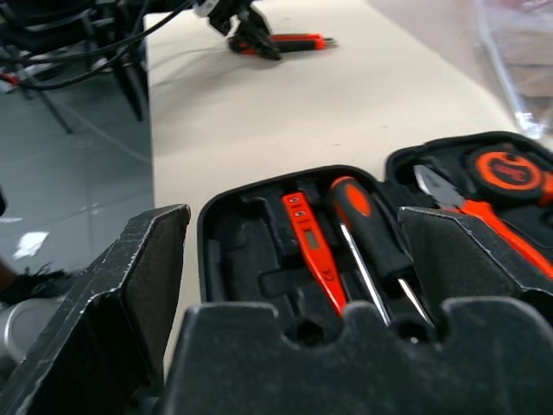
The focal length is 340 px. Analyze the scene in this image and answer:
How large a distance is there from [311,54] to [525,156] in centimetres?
29.1

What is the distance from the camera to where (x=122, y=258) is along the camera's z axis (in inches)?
2.50

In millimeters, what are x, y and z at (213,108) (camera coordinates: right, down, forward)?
(-66, -107, 382)

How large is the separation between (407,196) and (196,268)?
0.158m

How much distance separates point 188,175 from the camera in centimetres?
30.9

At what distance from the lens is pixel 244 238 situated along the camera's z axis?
0.814 feet

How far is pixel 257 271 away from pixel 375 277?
0.249 ft

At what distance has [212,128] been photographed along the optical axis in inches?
14.03

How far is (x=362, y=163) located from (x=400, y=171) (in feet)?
0.132

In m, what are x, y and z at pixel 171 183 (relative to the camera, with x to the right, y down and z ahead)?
(-0.090, -0.019, 0.304)

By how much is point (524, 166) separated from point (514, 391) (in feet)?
0.905

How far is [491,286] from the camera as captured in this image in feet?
0.207

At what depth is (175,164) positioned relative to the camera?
322 millimetres

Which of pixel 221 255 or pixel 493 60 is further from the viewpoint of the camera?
pixel 493 60

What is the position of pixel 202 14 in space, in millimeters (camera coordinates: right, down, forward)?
(-85, -229, 411)

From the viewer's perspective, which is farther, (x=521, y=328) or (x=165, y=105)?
(x=165, y=105)

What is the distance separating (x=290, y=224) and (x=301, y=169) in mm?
78

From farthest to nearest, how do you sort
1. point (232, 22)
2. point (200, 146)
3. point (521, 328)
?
1. point (232, 22)
2. point (200, 146)
3. point (521, 328)

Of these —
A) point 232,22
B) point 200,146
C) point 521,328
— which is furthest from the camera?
point 232,22

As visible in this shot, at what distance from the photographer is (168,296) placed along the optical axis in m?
0.079

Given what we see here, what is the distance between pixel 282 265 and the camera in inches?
9.07

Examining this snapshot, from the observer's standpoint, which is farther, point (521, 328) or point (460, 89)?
point (460, 89)

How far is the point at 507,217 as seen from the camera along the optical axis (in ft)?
0.766
